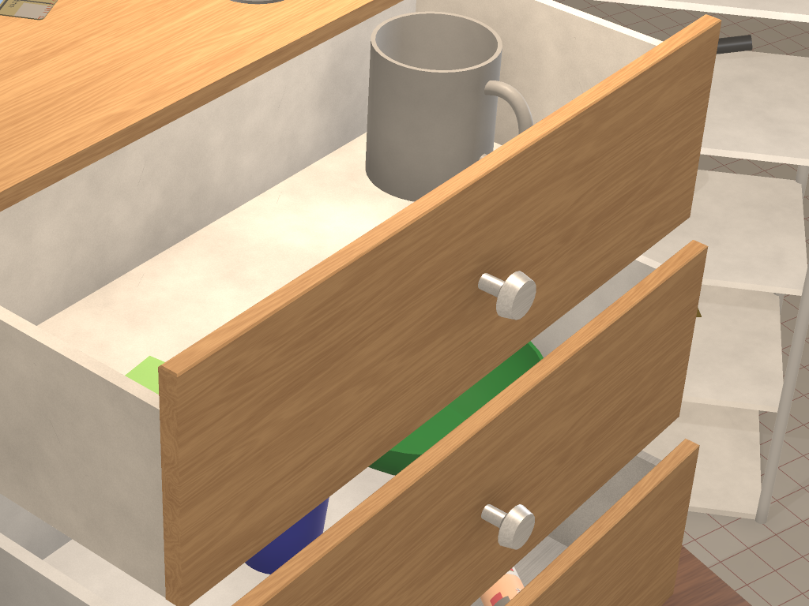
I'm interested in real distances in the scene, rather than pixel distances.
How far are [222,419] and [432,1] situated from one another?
0.502m

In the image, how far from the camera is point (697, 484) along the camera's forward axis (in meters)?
2.872

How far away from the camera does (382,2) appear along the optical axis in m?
1.159

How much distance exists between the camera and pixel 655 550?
136.3 centimetres

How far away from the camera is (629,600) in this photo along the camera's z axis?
53.58 inches

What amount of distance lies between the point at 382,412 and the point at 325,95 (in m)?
0.324

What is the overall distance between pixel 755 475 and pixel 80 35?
198.9 cm

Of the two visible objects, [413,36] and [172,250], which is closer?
[172,250]

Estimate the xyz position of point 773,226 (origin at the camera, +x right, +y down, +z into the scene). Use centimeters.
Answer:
(53.3, -11.1, 271.6)

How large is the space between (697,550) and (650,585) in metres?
1.410

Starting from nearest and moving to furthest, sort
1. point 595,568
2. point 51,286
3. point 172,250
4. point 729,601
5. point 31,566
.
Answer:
1. point 31,566
2. point 51,286
3. point 172,250
4. point 595,568
5. point 729,601

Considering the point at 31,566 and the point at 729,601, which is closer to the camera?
the point at 31,566

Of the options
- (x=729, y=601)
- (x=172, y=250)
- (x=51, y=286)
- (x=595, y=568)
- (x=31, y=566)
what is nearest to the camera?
(x=31, y=566)

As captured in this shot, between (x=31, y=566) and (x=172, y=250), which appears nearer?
(x=31, y=566)

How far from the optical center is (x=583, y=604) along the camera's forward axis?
4.225 feet

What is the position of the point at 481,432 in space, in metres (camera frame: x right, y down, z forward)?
(0.045, 0.076, 1.097)

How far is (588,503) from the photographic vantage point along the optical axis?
1.435m

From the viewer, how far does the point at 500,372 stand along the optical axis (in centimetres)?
134.1

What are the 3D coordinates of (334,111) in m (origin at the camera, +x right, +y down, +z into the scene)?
(-0.048, -0.132, 1.294)

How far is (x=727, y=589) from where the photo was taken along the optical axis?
4.798 ft

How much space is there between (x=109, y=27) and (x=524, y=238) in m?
0.273

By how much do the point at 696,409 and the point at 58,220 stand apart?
2.044m

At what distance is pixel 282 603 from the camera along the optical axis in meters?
0.984
